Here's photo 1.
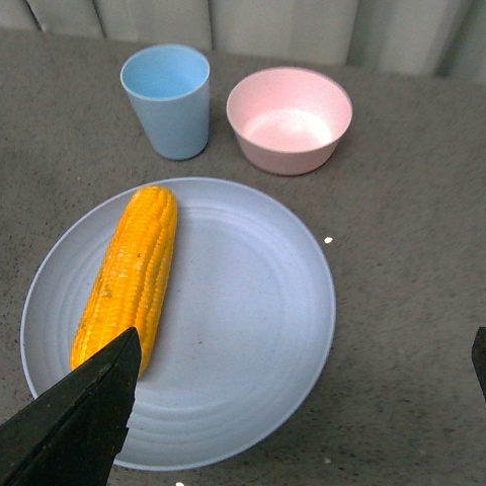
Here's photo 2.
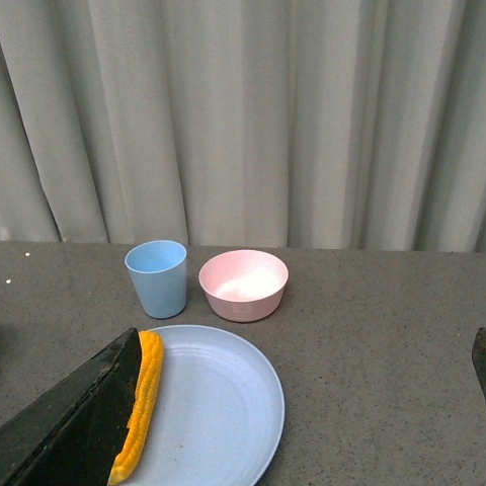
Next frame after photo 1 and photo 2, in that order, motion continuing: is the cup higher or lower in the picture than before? Lower
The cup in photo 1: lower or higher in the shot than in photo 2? Higher
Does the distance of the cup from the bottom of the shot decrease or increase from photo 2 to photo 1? Increase
